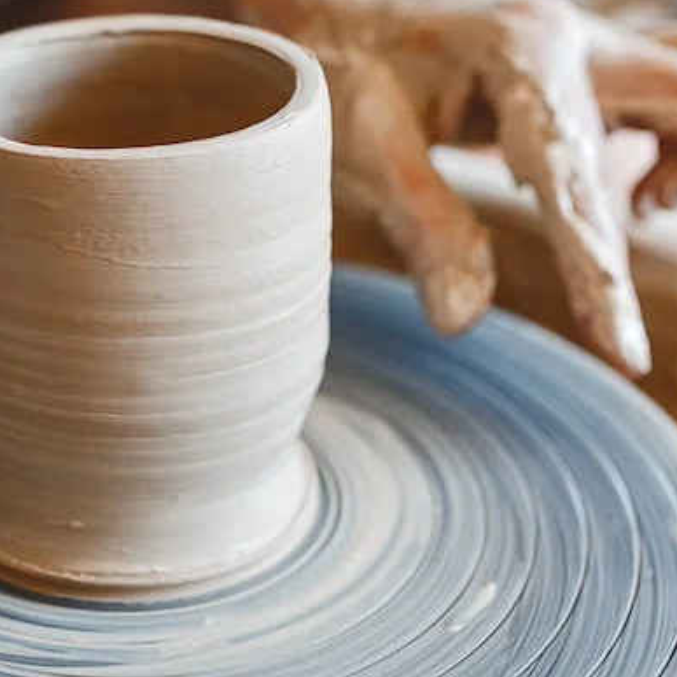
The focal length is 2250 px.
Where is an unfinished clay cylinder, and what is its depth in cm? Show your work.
Location: (126, 296)
Endpoints: (114, 585), (133, 18)
Size in the image = sqrt((133 - 114)**2 + (585 - 18)**2) = 567 px
Actual size ~ 13.8 cm
Distance from the camera = focal length * actual size / size in the image = 2250 * 13.8 / 567 = 54.8 cm
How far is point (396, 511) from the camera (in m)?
0.590
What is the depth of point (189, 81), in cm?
59.5
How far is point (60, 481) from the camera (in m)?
0.557
